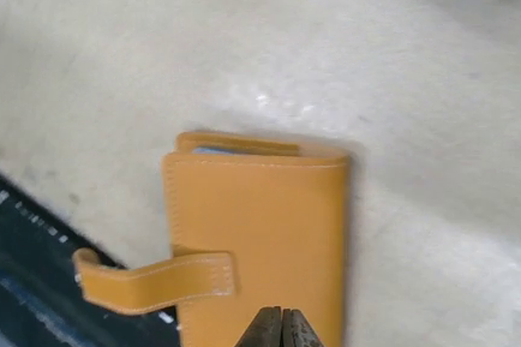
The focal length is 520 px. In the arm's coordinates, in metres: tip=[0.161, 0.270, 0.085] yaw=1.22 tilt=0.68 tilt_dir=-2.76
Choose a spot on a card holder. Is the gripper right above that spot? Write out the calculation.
Card holder: at (256, 190)
Spot straight below the gripper: (374, 243)
Error right in the picture ~ -0.041 m
Error up in the picture ~ 0.022 m
Picture right, in the arm's axes = (cos(yaw), sin(yaw)) = (cos(1.22), sin(1.22)) = (0.344, 0.939)
Picture up, in the arm's axes = (-sin(yaw), cos(yaw)) = (-0.939, 0.344)
Move = error right * picture right + error up * picture up = -0.041 * (0.344, 0.939) + 0.022 * (-0.939, 0.344) = (-0.035, -0.031) m
Goal = tip + move = (0.161, 0.270) + (-0.035, -0.031) = (0.126, 0.239) m
Length of the move = sqrt((-0.035)**2 + (-0.031)**2) = 0.047 m
Lined up (within 0.02 m)? 0.047 >= 0.02, so no
